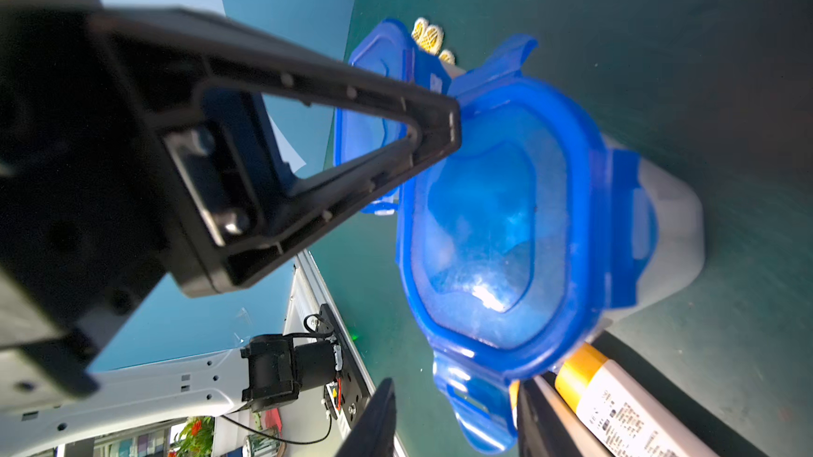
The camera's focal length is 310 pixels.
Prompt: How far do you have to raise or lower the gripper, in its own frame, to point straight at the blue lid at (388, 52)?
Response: The blue lid at (388, 52) is 88 millimetres up.

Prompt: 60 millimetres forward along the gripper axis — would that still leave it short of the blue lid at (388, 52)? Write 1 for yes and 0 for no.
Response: 1

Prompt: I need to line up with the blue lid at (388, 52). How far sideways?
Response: From here, 30 millimetres to the left.

